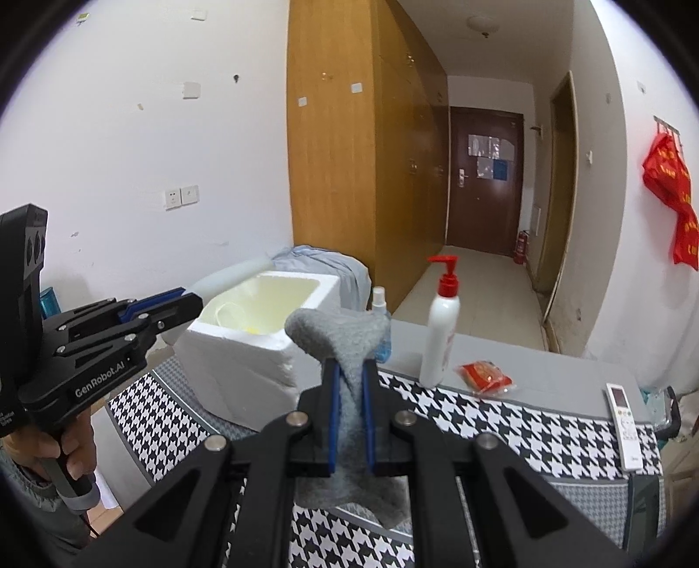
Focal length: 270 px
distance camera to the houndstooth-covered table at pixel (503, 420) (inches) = 12.2
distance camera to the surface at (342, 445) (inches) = 3.6
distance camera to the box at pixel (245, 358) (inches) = 9.6
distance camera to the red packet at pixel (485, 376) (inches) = 14.4
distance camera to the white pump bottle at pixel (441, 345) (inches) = 13.7
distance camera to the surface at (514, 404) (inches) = 13.0
